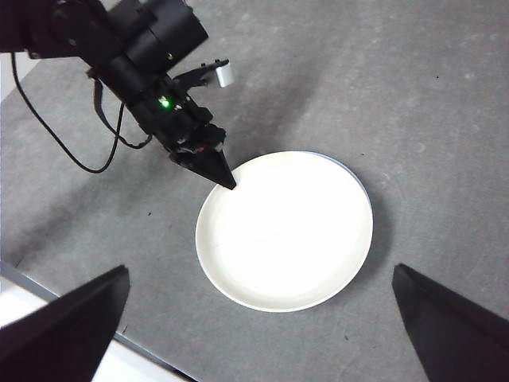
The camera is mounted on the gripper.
[request] how far till the fingertips are even with the white plate seen at (283, 240)
Measure in m. Just the number.
[reply] 0.294
[request] Based on this wrist cam shot, is the white plate seen at (283, 240) left of where the TCP is now?
[reply] No.
